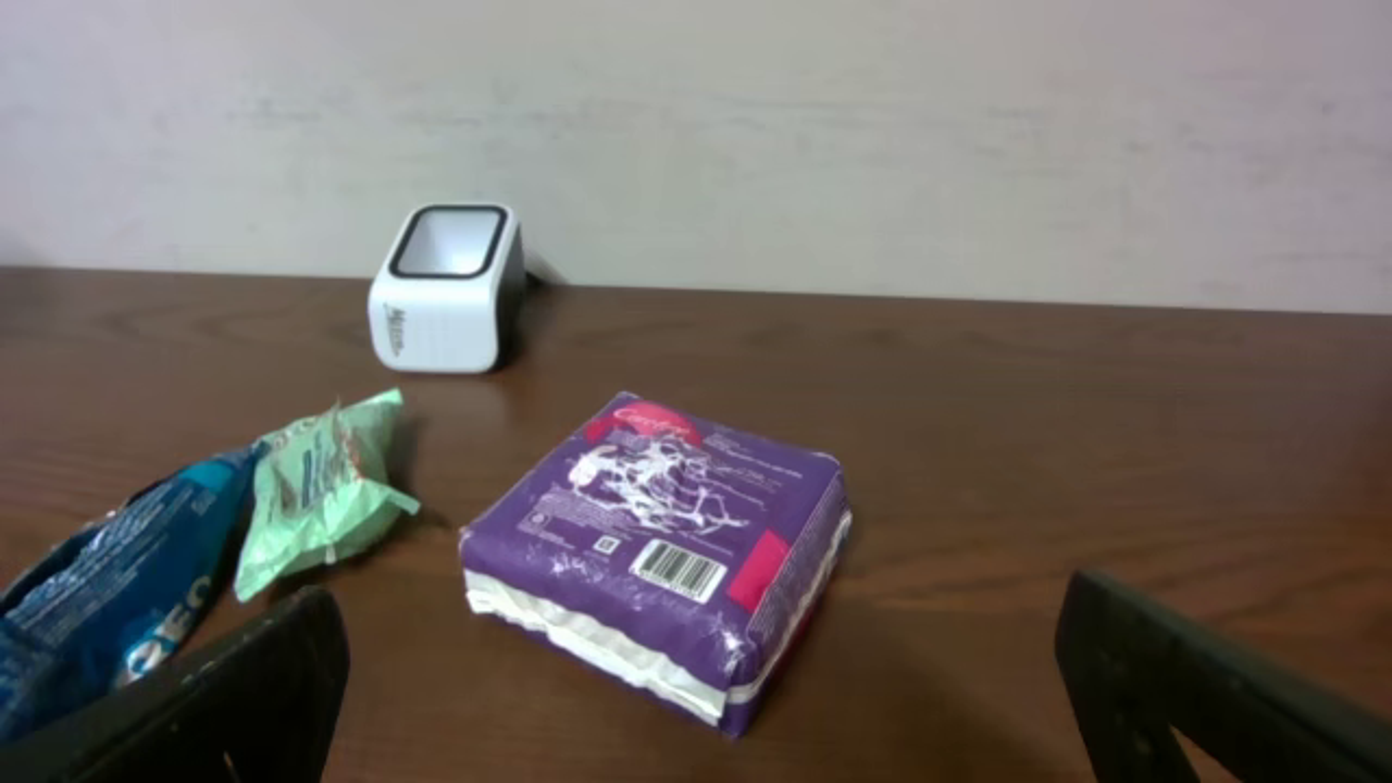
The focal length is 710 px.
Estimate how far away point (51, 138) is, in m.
0.605
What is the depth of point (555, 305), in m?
0.593
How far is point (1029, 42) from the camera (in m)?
0.490
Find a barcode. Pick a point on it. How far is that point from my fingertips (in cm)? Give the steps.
Where the fingertips would meet: pixel (688, 647), depth ≈ 9.5 cm
Barcode: pixel (684, 573), depth ≈ 25.0 cm
Ahead = object depth − fingertip depth = 25.0 − 9.5 = 15.5 cm
Right of the fingertips ≈ -0.2 cm
Down from the fingertips ≈ 3.0 cm
Total distance = √(ahead² + right² + down²) = √(15.5² + (-0.2)² + 3.0²) = 15.8 cm
